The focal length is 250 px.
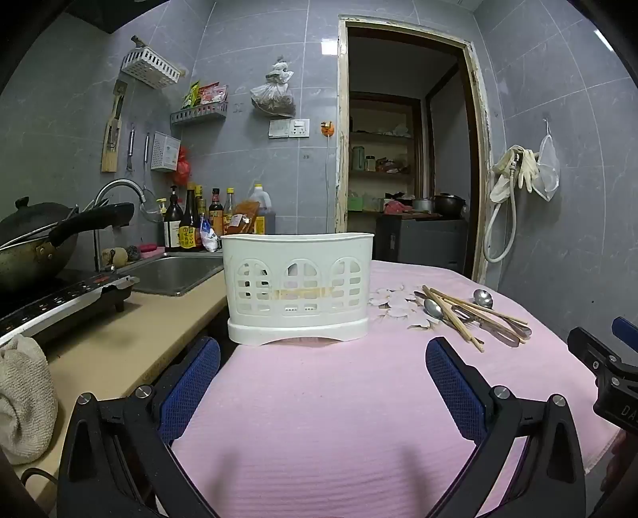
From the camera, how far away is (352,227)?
7.483ft

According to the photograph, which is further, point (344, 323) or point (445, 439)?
point (344, 323)

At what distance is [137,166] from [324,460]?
3.313 feet

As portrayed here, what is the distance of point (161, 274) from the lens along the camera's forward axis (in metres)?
0.725

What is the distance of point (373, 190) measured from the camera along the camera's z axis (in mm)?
2207

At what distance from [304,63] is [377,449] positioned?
1265 mm

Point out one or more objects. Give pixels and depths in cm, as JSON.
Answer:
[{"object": "sink", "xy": [175, 274], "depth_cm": 75.2}, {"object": "white caddy", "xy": [297, 287], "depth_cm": 26.9}, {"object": "counter", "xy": [119, 339], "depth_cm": 23.2}]

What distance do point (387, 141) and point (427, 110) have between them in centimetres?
52.4

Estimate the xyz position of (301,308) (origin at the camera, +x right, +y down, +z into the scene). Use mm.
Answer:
(-21, 45, 275)

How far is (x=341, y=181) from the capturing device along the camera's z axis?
96.4cm

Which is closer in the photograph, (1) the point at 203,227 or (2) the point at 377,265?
(2) the point at 377,265

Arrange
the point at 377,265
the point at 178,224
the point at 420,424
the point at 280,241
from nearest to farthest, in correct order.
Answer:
the point at 420,424, the point at 280,241, the point at 377,265, the point at 178,224

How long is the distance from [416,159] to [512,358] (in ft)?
7.246

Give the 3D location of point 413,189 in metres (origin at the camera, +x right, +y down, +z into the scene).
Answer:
(0.882, -0.751, 2.116)

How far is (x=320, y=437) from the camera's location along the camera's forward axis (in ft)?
0.468

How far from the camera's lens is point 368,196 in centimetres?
222.1

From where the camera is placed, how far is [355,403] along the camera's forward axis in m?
0.181

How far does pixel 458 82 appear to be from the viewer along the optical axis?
3.754 feet
